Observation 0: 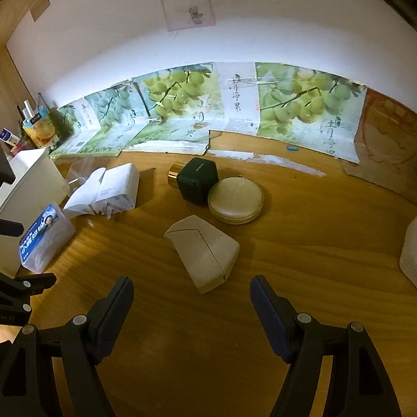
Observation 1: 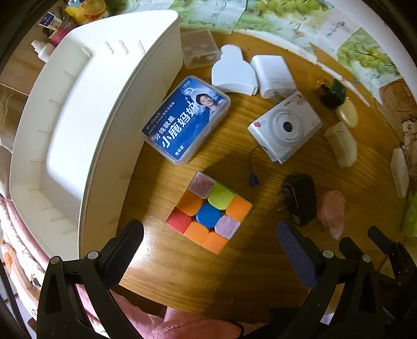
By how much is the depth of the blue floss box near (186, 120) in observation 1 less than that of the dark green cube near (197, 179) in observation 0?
2.6cm.

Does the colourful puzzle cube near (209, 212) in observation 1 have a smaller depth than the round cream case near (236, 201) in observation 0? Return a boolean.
True

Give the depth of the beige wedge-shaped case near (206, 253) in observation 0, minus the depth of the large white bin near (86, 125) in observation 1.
-3.8cm.

